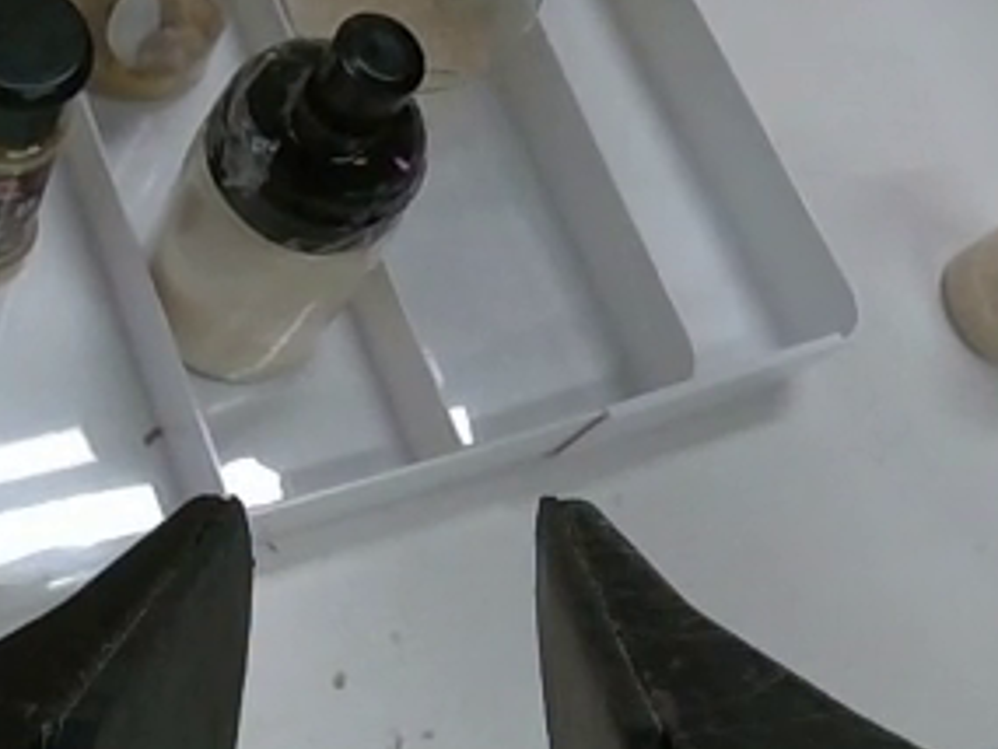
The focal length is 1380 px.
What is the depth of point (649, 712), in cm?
8.5
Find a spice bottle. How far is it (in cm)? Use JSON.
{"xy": [306, 162], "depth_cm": 35.9}
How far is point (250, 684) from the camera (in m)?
0.414
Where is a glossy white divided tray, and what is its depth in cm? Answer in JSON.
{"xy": [611, 264], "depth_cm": 52.1}
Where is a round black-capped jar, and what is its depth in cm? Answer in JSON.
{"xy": [8, 40], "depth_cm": 34.4}
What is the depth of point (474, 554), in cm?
46.4
